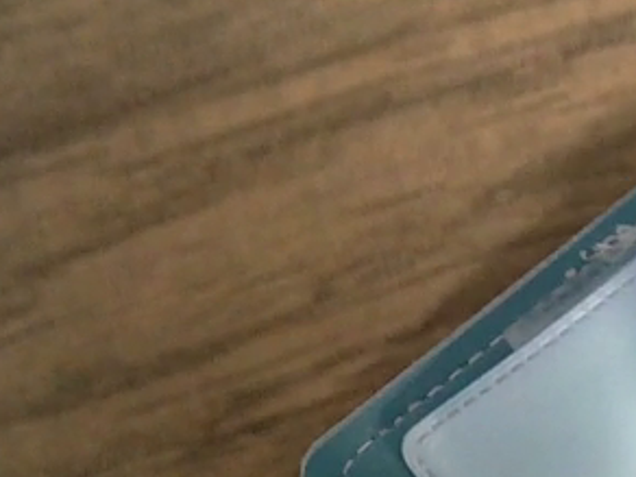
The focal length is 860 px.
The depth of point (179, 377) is 9.8 centimeters.
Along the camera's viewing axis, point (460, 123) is 9.8 centimeters out.
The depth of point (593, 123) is 9.8 centimeters.
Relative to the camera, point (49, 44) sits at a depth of 10.1 centimeters.
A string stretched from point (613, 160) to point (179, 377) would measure 5.6 centimeters.
